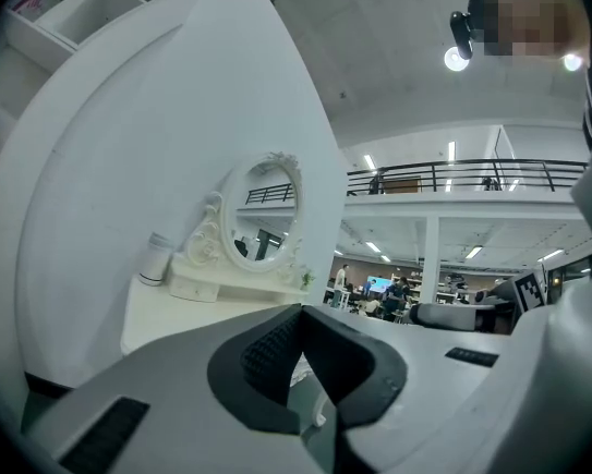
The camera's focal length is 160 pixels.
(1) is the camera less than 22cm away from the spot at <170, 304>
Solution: No.
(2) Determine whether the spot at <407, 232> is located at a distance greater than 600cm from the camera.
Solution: No.
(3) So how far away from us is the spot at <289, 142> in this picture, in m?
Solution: 1.003m.
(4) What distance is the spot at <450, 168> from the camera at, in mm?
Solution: I'd say 2626mm.
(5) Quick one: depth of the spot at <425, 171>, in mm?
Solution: Roughly 2773mm.
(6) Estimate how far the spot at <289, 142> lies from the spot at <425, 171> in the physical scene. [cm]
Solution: Roughly 341.1cm.
